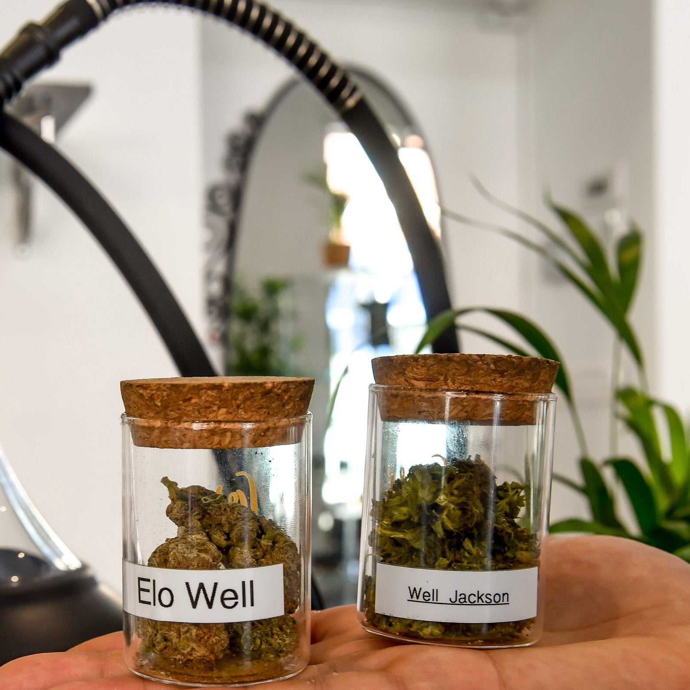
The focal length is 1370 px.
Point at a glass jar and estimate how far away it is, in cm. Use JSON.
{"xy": [217, 530], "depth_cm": 34.2}
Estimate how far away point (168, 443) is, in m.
0.344
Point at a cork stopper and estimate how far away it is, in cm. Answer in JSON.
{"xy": [216, 410], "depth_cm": 33.9}
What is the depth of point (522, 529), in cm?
36.0
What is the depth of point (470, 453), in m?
0.355
